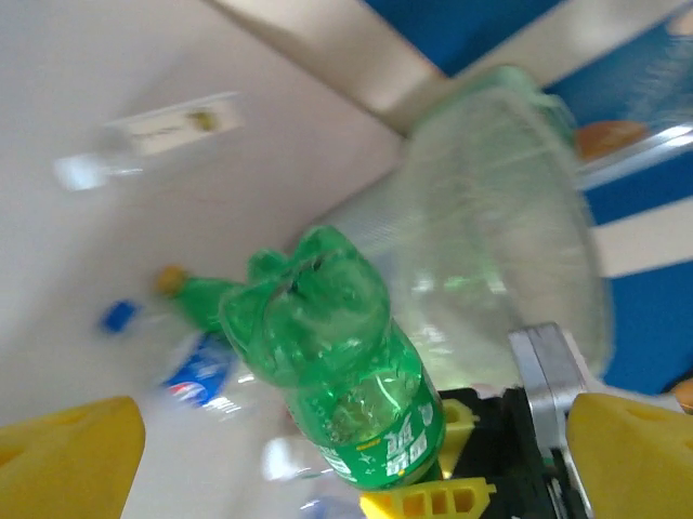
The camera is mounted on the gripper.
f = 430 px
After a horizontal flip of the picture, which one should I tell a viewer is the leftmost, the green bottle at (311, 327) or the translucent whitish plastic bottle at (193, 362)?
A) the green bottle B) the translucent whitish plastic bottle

A

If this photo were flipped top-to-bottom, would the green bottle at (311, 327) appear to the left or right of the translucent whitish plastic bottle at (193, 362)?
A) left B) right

B

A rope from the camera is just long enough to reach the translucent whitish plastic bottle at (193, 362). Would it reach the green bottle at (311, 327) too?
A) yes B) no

A

